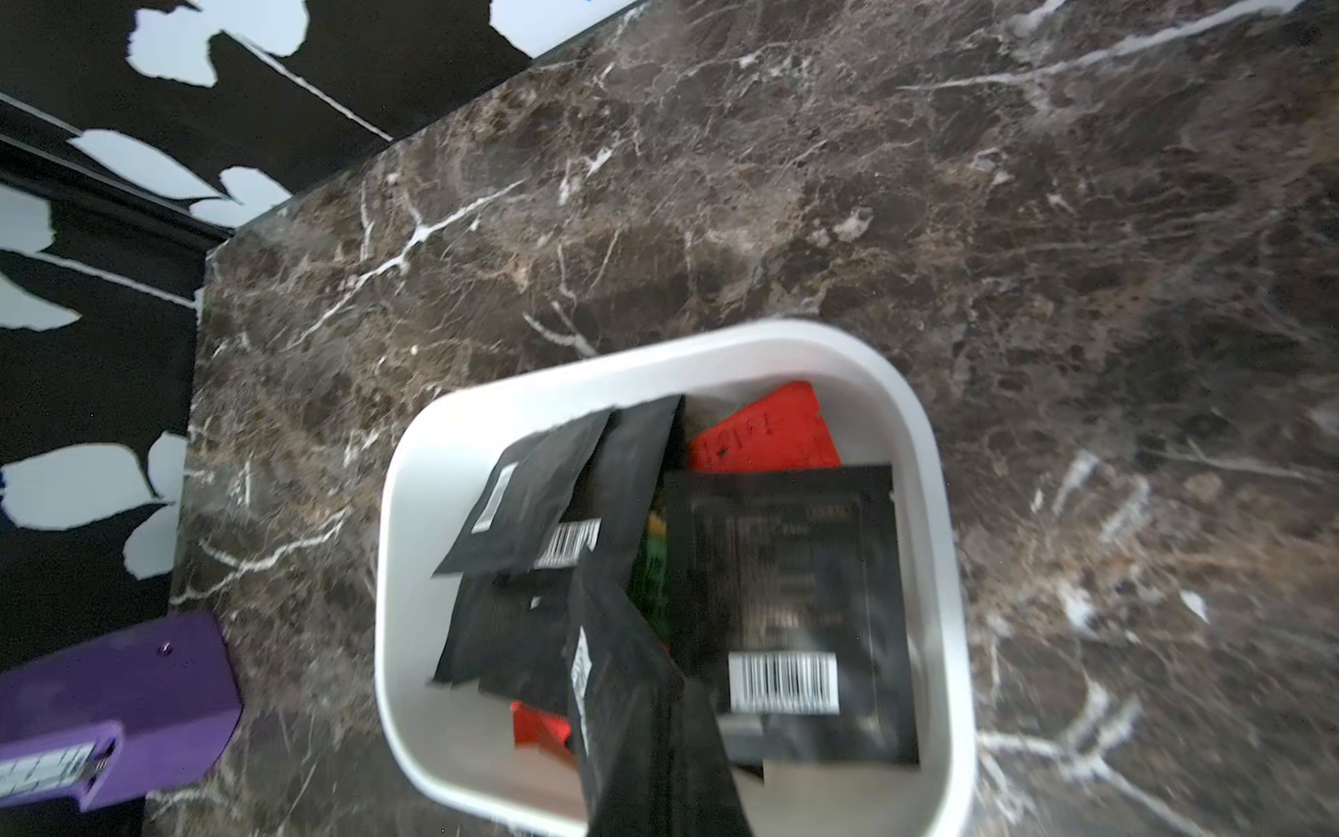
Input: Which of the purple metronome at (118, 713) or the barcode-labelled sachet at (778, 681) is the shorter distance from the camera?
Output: Depth-wise, of the purple metronome at (118, 713) and the barcode-labelled sachet at (778, 681), the nearer is the barcode-labelled sachet.
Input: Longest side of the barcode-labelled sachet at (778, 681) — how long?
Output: Taking its longest dimension, the barcode-labelled sachet at (778, 681) measures about 3.6 centimetres.
